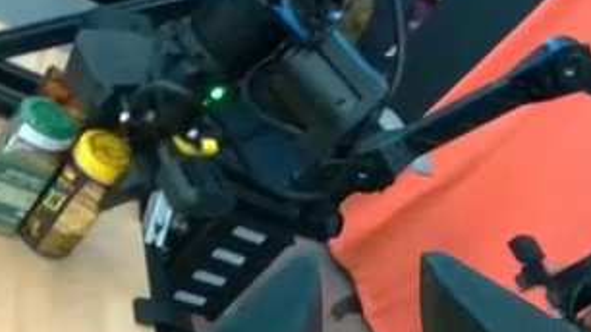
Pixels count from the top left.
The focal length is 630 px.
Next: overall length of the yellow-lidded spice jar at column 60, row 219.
I'd guess 11.7 centimetres.
